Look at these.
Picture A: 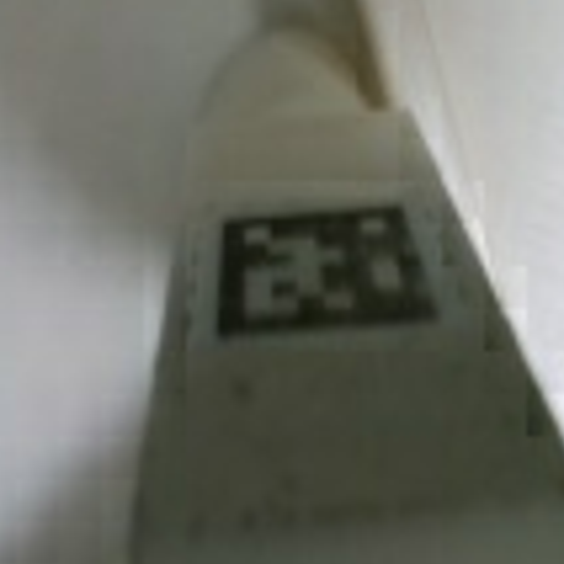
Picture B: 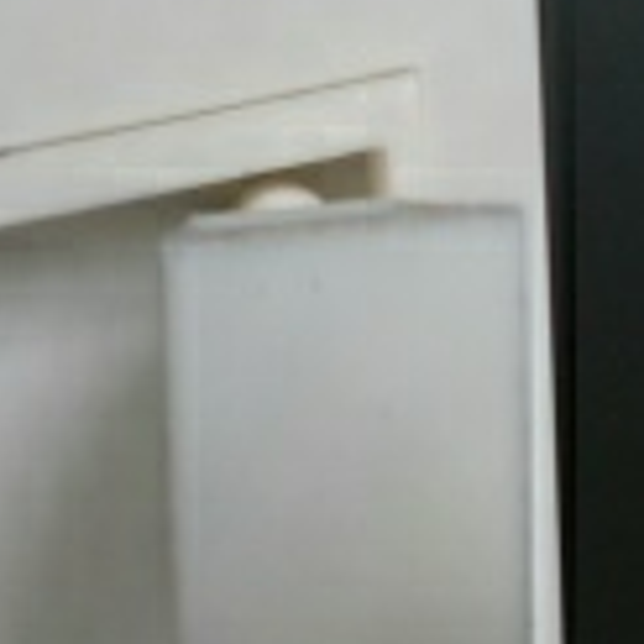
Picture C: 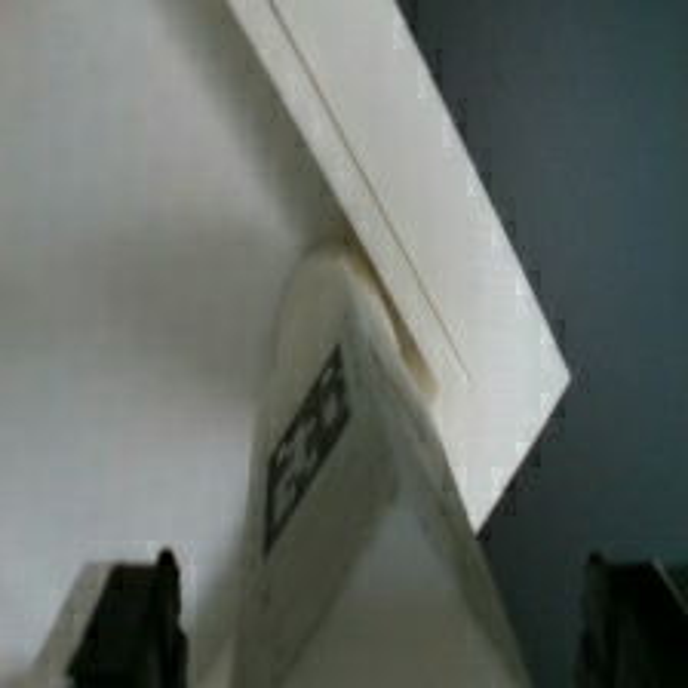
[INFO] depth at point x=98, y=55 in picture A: 139 mm
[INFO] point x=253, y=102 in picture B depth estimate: 137 mm
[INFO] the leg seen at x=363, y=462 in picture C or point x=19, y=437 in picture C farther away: Point x=19, y=437 in picture C
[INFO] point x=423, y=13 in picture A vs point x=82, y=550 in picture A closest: Point x=423, y=13 in picture A
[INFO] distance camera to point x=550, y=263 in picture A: 127 mm
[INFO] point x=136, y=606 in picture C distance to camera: 74 mm
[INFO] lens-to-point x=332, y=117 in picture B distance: 138 mm
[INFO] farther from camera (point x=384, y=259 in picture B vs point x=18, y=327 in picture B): Point x=18, y=327 in picture B
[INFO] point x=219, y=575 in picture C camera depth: 158 mm
